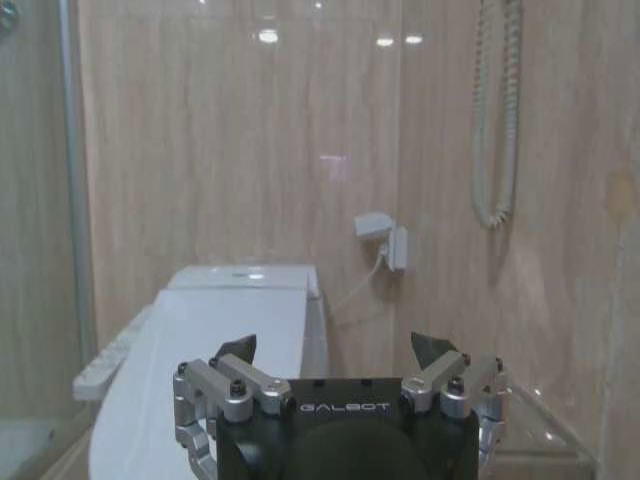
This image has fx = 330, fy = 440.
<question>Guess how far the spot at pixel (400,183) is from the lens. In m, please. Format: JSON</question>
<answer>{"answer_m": 1.098}</answer>
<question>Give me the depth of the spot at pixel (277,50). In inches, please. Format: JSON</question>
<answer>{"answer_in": 42.9}</answer>
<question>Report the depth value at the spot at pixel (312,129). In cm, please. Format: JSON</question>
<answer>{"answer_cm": 109.9}</answer>
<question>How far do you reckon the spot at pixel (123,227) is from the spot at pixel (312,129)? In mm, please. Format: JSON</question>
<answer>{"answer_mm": 712}</answer>
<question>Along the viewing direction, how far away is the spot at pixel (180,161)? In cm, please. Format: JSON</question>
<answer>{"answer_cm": 113.2}</answer>
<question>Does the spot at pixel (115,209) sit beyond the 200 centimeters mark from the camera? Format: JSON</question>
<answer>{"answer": false}</answer>
